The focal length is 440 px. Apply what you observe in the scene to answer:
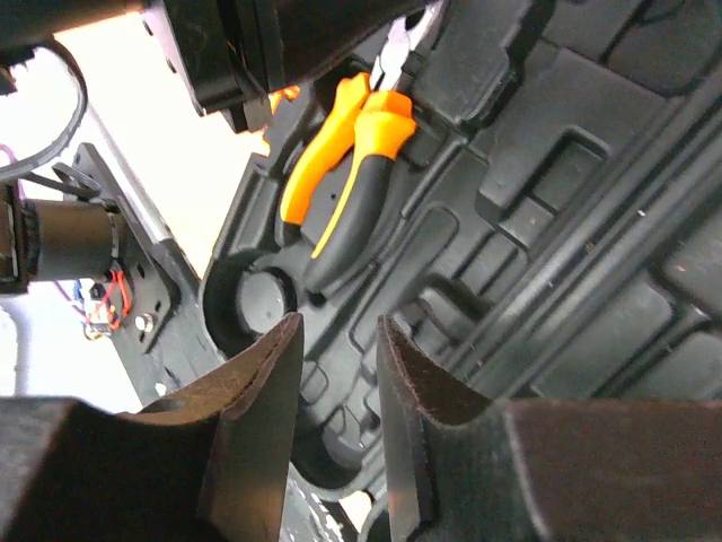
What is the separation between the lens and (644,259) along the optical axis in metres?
0.125

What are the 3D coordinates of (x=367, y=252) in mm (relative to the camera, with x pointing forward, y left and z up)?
(190, -4, 7)

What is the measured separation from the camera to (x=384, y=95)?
167 mm

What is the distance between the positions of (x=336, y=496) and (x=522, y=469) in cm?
19.2

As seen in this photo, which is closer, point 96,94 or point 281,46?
point 281,46

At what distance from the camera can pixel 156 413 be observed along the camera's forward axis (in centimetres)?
6.7

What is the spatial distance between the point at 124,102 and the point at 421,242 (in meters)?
0.310

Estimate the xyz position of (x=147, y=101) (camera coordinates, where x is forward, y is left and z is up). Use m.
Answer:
(0.341, 0.165, 0.131)

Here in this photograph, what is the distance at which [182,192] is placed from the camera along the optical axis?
31.6cm

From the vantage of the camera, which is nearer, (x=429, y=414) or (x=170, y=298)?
(x=429, y=414)

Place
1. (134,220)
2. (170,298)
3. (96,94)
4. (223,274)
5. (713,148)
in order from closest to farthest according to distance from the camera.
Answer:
1. (713,148)
2. (223,274)
3. (170,298)
4. (134,220)
5. (96,94)

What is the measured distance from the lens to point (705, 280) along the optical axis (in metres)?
0.123

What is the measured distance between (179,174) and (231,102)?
0.791 ft

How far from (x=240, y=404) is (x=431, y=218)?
0.132m

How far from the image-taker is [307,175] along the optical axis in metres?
0.200

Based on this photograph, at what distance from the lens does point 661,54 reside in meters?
0.139

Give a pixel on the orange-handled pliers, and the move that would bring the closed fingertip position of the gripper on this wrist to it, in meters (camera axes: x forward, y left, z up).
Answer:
(344, 147), offset (0.042, -0.001, 0.072)

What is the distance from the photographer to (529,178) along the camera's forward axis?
0.480 feet
